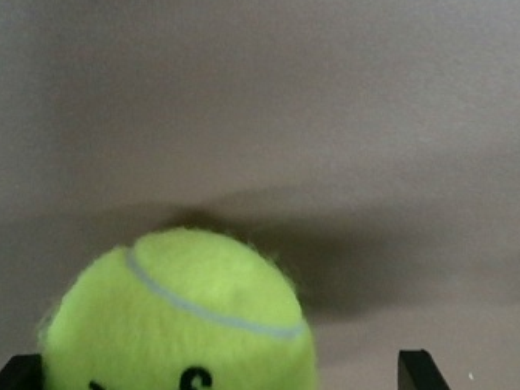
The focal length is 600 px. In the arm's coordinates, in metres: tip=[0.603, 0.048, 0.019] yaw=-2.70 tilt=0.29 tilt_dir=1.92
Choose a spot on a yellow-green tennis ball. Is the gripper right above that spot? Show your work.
Yellow-green tennis ball: at (183, 378)
Going straight down, the gripper lands at: (222, 364)
Offset right in the picture ~ -0.004 m
Offset up in the picture ~ 0.029 m (measured parallel to the ground, though from here the point appears below the landing spot)
Picture right, in the arm's axes = (cos(yaw), sin(yaw)) = (cos(-2.70), sin(-2.70)) = (-0.904, -0.427)
Picture up, in the arm's axes = (-sin(yaw), cos(yaw)) = (0.427, -0.904)
Move = offset right * picture right + offset up * picture up = -0.004 * (-0.904, -0.427) + 0.029 * (0.427, -0.904) = (0.016, -0.025) m
New position = tip + move = (0.603, 0.048) + (0.016, -0.025) = (0.619, 0.023) m
Distance to move = sqrt(0.016**2 + (-0.025)**2) = 0.030 m
Lined up (within 0.02 m)? 0.030 >= 0.02, so no
